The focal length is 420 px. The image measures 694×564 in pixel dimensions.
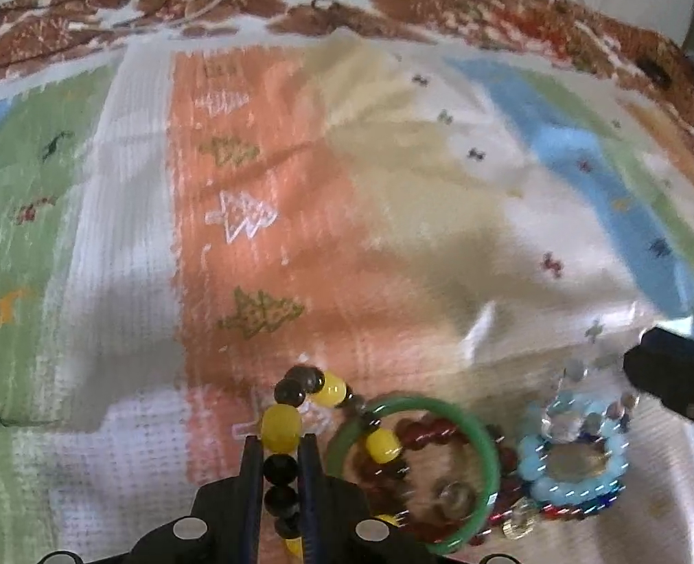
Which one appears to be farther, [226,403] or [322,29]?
[322,29]

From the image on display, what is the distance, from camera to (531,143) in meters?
0.360

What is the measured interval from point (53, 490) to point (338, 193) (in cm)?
22.9

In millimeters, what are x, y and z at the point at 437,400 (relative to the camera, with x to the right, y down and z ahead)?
(41, 51, 179)

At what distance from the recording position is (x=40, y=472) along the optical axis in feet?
0.414

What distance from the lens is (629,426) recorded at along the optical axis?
19.7cm

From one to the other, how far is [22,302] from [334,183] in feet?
0.666

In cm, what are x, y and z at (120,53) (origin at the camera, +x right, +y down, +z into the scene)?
(-23.7, -27.0, 37.7)

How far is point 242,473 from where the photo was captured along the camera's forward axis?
92mm

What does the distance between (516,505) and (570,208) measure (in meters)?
0.233

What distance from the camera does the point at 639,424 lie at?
7.79 inches

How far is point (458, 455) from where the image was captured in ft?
0.588

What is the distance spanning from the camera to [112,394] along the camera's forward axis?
15.8cm

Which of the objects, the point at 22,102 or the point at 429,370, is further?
the point at 22,102

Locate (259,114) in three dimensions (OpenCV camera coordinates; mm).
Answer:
(-64, -134, 310)

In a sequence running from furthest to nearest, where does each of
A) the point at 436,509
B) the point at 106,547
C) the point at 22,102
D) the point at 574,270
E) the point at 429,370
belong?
the point at 22,102 > the point at 574,270 > the point at 429,370 > the point at 436,509 > the point at 106,547

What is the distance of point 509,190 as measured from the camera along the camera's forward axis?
0.297 meters

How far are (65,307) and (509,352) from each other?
0.773 feet

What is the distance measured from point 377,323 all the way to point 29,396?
0.569 feet

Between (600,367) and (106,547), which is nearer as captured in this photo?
(106,547)

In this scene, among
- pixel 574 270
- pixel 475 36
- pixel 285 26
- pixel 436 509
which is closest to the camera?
pixel 436 509

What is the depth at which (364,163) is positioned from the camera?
0.947ft

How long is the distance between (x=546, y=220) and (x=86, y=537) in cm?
33.2
